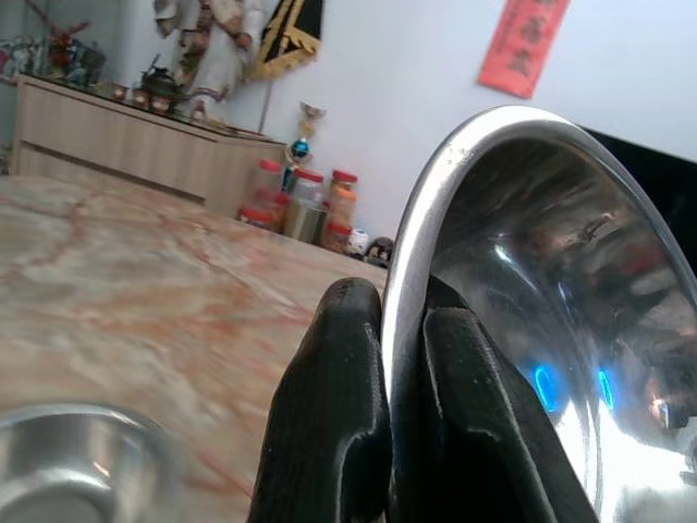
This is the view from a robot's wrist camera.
pixel of the steel bowl = (66,463)
nearer the camera, the point at (178,330) or the point at (64,160) = the point at (178,330)
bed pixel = not found
